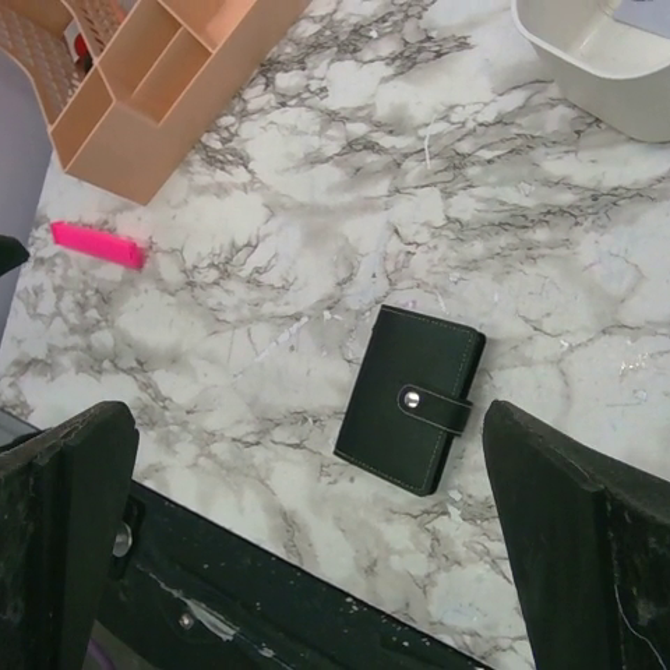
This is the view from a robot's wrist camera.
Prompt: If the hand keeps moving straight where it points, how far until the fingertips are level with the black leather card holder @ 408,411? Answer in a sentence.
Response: The fingertips would draw even with the black leather card holder @ 408,411 after a forward move of 4.8 in.

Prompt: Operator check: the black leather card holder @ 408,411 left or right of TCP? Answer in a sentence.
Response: The black leather card holder @ 408,411 lies to the gripper's right.

